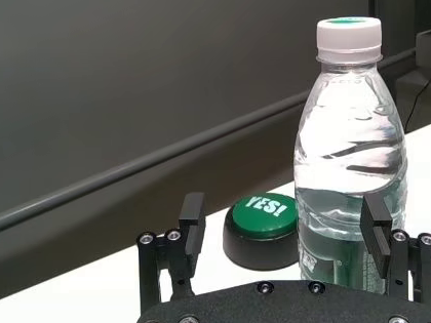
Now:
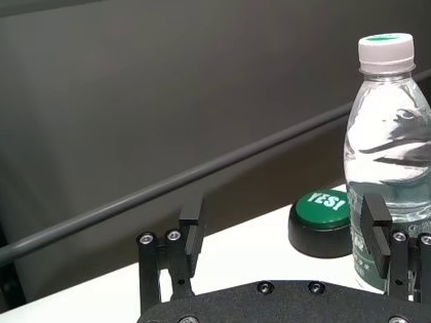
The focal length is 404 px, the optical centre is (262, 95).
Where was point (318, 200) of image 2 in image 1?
[257, 205]
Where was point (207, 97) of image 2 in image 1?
[137, 89]
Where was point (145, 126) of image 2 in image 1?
[63, 119]
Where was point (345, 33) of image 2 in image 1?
[285, 26]
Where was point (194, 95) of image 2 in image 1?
[122, 86]
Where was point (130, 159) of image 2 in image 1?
[45, 156]
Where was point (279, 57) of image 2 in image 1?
[216, 49]
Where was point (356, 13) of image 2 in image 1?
[296, 7]
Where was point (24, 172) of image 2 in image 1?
out of view
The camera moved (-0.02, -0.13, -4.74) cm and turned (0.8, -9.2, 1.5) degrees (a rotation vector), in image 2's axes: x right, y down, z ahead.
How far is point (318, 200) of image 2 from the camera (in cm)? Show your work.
Same point in image 1: (257, 205)
Lens distortion: small
Corrected for the turn = (257, 205) rotated by (-0.8, 9.2, -1.5) degrees = (325, 212)
Shift in y = 212 - 200 = 12 px
Pixels from centre = 212 - 95 = 117 px
Depth = (focal length × move down - pixels from centre × move ahead) / shift = (404 × (-0.13) - 117 × (-4.74)) / 12 = (-52.52 - (-554.58)) / 12 = 502.06 / 12 = 41.8 cm
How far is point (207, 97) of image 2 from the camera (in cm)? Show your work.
Same point in image 1: (137, 89)
Lens distortion: small
Corrected for the turn = (137, 89) rotated by (-0.8, 9.2, -1.5) degrees = (205, 97)
Shift in x = 205 - 207 = -2 px, too small to triangulate
Depth ≈ 93.2 cm
